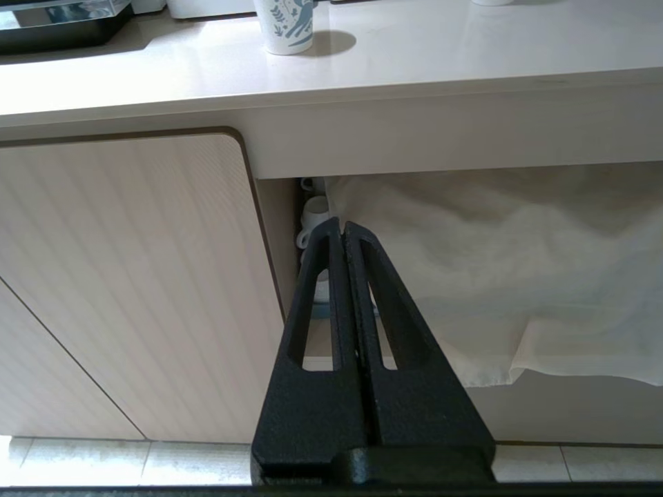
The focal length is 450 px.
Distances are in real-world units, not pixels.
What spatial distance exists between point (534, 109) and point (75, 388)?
0.946m

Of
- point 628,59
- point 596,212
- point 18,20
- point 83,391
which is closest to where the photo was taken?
point 628,59

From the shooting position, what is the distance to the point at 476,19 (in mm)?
524

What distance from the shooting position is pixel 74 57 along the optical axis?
0.544 metres

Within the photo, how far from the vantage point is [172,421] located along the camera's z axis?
981mm

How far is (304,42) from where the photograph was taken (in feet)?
1.613

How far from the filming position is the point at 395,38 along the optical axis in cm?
50.3

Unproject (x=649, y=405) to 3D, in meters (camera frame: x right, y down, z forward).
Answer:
(0.600, 0.298, 0.884)

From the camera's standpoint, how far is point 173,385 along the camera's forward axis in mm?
855

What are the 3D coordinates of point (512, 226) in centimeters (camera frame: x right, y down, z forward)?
(28.1, -3.5, 72.2)

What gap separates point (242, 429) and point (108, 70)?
30.89 inches

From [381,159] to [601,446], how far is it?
3.104ft

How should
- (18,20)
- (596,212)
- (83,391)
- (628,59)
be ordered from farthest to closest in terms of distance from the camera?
(83,391), (596,212), (18,20), (628,59)

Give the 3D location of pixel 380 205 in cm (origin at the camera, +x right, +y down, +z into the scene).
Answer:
(8.0, -7.3, 76.4)

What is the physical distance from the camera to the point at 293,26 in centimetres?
47.1

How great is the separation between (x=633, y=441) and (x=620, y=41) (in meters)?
0.911

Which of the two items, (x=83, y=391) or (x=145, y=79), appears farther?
(x=83, y=391)

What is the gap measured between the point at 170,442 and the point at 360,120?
987 mm

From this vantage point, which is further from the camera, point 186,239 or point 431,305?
point 431,305

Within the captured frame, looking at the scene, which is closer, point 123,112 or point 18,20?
point 123,112

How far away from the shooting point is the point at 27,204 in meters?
0.533

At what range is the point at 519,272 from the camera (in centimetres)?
74.6

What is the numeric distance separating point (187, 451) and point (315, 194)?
72.5 cm
